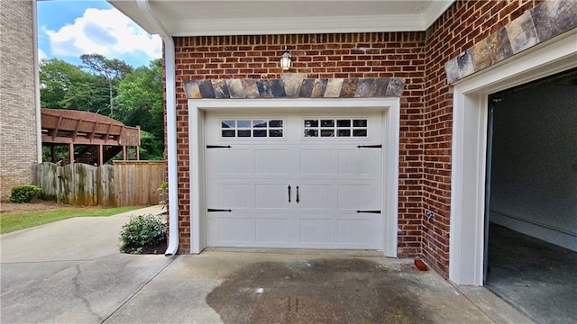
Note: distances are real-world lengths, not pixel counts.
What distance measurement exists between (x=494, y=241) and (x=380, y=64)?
333cm

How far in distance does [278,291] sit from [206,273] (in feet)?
3.04

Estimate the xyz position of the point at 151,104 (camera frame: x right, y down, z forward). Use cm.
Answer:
(-1098, -460, 2028)

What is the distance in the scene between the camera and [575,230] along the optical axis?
3537 millimetres

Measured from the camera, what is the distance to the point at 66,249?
384cm

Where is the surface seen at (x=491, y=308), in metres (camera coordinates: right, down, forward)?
(1.80, 1.30, 2.24)

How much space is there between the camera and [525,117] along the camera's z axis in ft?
14.4

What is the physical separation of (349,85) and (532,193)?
3.84 m

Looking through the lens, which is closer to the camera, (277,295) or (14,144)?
(277,295)

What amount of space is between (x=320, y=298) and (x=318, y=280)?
1.14 feet

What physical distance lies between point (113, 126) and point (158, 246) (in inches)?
441

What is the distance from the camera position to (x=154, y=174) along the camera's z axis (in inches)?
305

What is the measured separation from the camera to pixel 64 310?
87.2 inches

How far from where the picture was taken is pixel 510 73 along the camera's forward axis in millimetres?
1995

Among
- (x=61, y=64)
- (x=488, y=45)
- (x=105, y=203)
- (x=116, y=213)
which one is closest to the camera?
(x=488, y=45)

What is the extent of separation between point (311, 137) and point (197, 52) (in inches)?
74.2

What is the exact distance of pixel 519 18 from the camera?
6.00ft

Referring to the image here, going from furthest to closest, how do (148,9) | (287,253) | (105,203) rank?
(105,203), (287,253), (148,9)

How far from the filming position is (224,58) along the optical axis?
130 inches

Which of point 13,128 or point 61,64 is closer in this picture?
point 13,128

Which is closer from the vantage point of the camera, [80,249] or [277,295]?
[277,295]

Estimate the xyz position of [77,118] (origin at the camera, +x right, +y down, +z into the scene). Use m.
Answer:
(-8.73, -1.80, 10.41)

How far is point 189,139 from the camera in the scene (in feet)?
11.1
